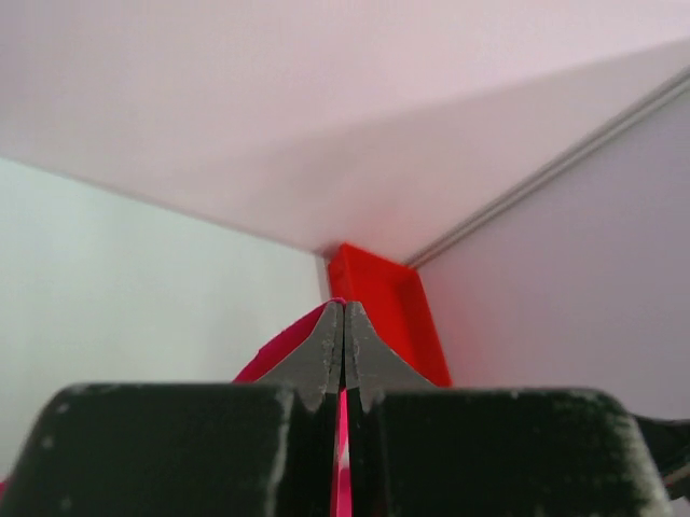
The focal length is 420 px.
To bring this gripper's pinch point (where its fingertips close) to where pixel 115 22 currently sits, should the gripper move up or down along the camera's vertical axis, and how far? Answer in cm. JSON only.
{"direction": "up", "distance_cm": 30.2}

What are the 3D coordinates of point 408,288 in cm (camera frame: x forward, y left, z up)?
(117.1, -17.8, -8.4)

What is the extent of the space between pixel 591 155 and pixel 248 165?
0.719 meters

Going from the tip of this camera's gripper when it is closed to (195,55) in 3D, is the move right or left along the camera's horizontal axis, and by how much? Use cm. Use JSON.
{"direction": "left", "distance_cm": 19.5}

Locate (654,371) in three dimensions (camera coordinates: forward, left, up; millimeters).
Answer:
(729, -550, -201)

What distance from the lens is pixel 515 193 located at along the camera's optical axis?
0.983 metres

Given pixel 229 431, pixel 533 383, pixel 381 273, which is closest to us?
pixel 229 431

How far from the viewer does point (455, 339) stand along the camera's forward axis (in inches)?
41.09

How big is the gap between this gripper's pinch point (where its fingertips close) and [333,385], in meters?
0.071

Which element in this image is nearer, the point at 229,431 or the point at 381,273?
the point at 229,431

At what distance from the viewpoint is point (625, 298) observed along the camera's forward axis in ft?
2.588

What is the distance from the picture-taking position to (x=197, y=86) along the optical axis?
599 mm

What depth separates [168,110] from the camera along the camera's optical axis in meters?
0.622

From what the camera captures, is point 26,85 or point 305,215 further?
point 305,215

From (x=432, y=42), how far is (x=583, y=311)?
598mm

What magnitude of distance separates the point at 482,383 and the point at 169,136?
821 millimetres

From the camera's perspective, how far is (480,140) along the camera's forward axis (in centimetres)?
81.6

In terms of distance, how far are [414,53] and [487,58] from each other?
0.127m

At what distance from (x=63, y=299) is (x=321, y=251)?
0.569 metres

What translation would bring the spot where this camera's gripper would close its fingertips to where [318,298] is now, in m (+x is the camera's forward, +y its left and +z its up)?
(0.808, 0.056, -0.076)

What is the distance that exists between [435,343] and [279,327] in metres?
0.430

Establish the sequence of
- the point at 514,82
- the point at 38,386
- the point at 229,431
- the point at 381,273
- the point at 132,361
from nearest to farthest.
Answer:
1. the point at 229,431
2. the point at 38,386
3. the point at 132,361
4. the point at 514,82
5. the point at 381,273

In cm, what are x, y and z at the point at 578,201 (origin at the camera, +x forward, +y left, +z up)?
(89.7, -50.5, 11.9)

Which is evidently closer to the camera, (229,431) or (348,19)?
(229,431)

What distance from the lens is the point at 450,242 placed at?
1.103 metres

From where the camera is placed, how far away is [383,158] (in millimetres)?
804

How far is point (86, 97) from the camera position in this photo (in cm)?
58.1
